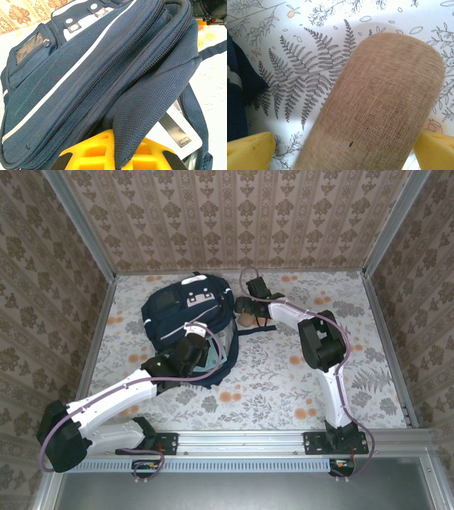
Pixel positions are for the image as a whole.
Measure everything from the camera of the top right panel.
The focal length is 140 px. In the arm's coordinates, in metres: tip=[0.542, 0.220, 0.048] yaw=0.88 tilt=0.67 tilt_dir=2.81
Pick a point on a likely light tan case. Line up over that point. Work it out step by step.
Likely light tan case: at (383, 106)
Where the gripper would land: (343, 137)
Gap right in the picture ≈ 0.027 m
Gap up in the picture ≈ 0.019 m
Picture right, in the arm's axes = (cos(yaw), sin(yaw)) = (cos(0.88), sin(0.88)) = (0.637, 0.771)
Picture up, in the arm's axes = (-sin(yaw), cos(yaw)) = (-0.771, 0.637)
Move = gap right · picture right + gap up · picture up = 0.027 · (0.637, 0.771) + 0.019 · (-0.771, 0.637) = (0.003, 0.033) m
New position = tip + move = (0.542, 0.220) + (0.003, 0.033) = (0.545, 0.253) m
Length of the move = √(0.003² + 0.033²) = 0.033 m
Lined up already (within 0.02 m)? 0.033 ≥ 0.02, so no
